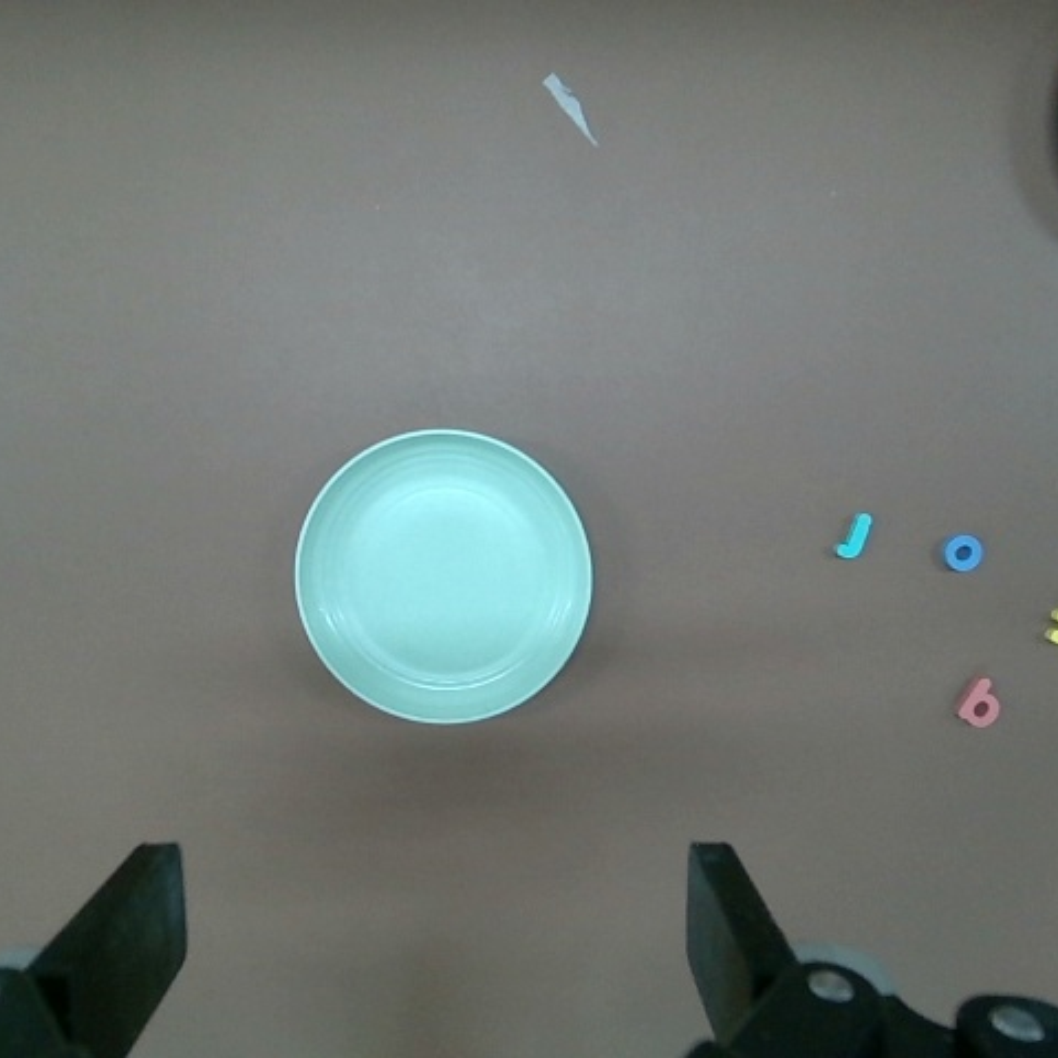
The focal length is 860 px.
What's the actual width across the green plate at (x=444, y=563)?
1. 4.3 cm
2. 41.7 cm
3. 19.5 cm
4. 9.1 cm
3
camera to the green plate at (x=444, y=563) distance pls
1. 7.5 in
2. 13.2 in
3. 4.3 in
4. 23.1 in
4
